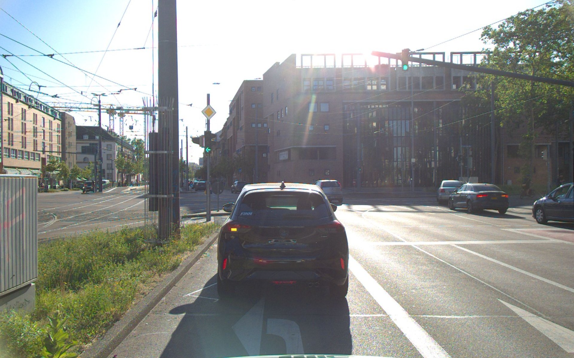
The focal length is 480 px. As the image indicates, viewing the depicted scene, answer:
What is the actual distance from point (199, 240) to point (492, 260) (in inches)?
240

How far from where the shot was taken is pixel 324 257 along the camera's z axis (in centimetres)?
581

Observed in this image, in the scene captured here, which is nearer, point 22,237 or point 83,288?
point 22,237

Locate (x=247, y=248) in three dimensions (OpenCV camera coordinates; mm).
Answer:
(-537, 836, 5792)

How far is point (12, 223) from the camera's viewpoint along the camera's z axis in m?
4.57

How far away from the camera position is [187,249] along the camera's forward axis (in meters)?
9.56

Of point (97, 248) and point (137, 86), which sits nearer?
point (97, 248)

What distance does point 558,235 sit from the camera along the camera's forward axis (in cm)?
1343

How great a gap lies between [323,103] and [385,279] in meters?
68.5

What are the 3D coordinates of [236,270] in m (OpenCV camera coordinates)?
(-0.66, 1.07, 5.75)

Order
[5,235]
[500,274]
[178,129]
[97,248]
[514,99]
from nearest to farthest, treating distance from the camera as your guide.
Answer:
[5,235] → [500,274] → [97,248] → [178,129] → [514,99]

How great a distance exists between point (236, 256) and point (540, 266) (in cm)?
599

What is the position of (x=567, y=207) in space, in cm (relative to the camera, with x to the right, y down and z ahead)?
(935, 102, 1637)

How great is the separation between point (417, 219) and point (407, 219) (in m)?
0.46

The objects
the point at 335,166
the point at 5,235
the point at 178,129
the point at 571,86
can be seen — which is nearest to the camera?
the point at 5,235

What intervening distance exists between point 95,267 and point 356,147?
224 feet

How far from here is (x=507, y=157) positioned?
74.2m

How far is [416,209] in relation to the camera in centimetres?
2529

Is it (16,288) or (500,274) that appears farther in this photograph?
(500,274)

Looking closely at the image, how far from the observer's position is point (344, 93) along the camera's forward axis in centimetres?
7470

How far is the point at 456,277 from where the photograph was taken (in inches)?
304

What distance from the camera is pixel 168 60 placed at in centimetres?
1079

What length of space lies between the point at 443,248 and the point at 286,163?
6780cm
